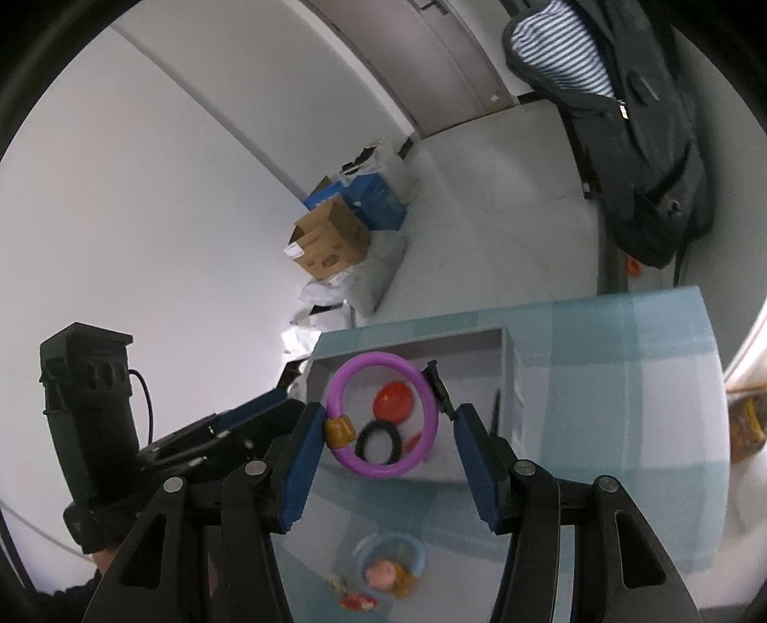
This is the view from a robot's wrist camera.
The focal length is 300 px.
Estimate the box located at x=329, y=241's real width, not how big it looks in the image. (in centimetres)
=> Just about 29.2 centimeters.
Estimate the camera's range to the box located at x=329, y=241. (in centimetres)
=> About 103.8 centimeters.
